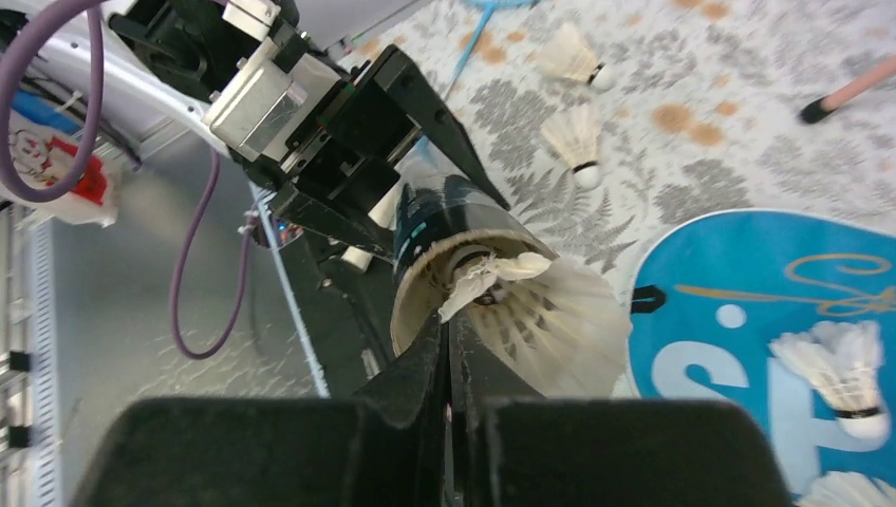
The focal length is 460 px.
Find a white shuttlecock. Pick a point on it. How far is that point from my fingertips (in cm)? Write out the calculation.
Where the fingertips would meet: pixel (449, 315), depth: about 14.9 cm
White shuttlecock: pixel (567, 60), depth: about 51.3 cm
Ahead = object depth - fingertip depth = 51.3 - 14.9 = 36.4 cm
Right of the fingertips: about 13.1 cm
Down from the fingertips: about -24.2 cm
Total distance = sqrt(ahead^2 + right^2 + down^2) = sqrt(36.4^2 + 13.1^2 + (-24.2)^2) = 45.6 cm
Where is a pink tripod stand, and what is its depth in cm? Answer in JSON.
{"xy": [816, 111], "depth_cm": 43.7}
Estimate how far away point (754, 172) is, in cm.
44.8
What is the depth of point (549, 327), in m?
0.185
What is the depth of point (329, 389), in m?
0.478
